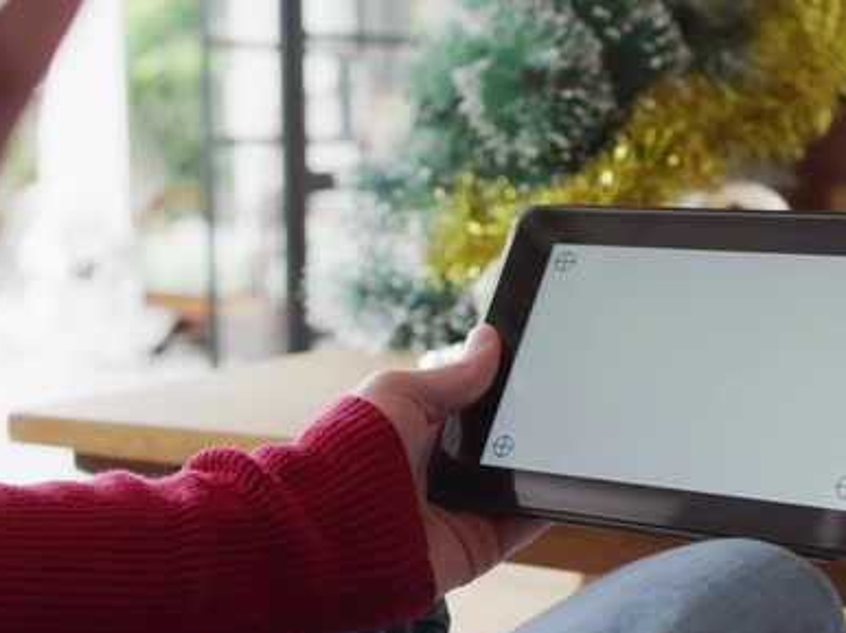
The ribbed sweater cuff: how long? 85 mm
What is the depth value of the ribbed sweater cuff? 888 mm
